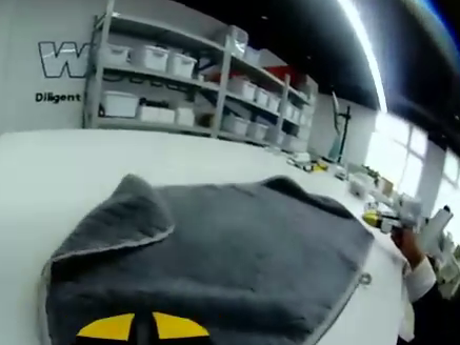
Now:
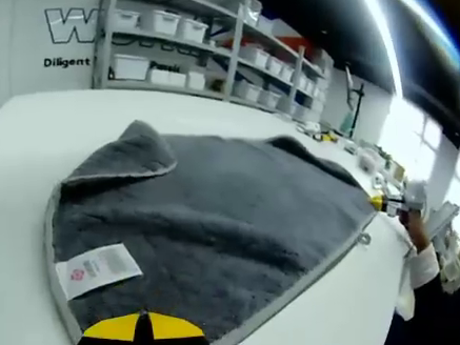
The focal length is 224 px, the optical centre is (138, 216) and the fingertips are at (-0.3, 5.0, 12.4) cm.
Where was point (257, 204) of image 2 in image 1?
[259, 265]
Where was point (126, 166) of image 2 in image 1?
[122, 233]
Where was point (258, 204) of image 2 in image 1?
[260, 265]
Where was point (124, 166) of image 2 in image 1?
[119, 233]
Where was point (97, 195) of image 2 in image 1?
[91, 270]
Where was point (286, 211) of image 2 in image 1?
[288, 267]
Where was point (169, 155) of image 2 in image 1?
[166, 216]
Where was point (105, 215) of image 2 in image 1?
[102, 296]
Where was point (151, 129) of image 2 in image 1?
[145, 186]
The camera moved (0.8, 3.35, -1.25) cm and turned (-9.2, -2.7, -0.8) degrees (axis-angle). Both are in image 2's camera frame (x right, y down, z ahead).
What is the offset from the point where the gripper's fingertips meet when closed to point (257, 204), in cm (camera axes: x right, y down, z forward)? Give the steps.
In image 1: (259, 265)
Lens distortion: too large to triangulate
Estimated depth ≈ 23.0 cm
Right of the camera ≈ 13.6 cm
Down from the camera ≈ -1.4 cm
From the fingertips = (right, down, depth) − fingertips = (13.6, -1.4, 23.0) − (-0.3, 5.0, 12.4) = (13.9, -6.4, 10.6) cm
Between the fingers? no
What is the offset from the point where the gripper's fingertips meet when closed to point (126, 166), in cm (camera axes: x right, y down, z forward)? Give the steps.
In image 1: (122, 233)
Lens distortion: small
Corrected for the turn = (122, 233) rotated by (9.2, 2.7, 0.8) degrees = (133, 197)
Parallax in y = 197 − 166 = 31 px
Pixels from centre = 197 − 216 = -19 px
Depth = (focal length × move down − pixels from centre × move ahead) / parallax = (224 × 3.35 − (-19) × (-1.25)) / 31 = (750.4 − 23.75) / 31 = 726.65 / 31 = 23.4 cm
Right of the camera = (x − centre x) × depth / focal length = (126 − 138) × 23.4 / 224 = -1.3 cm
Down from the camera = (y − centre y) × depth / focal length = (166 − 216) × 23.4 / 224 = -5.2 cm
From the fingertips = (right, down, depth) − fingertips = (-1.3, -5.2, 23.4) − (-0.3, 5.0, 12.4) = (-1.0, -10.2, 11.0) cm
Between the fingers? no
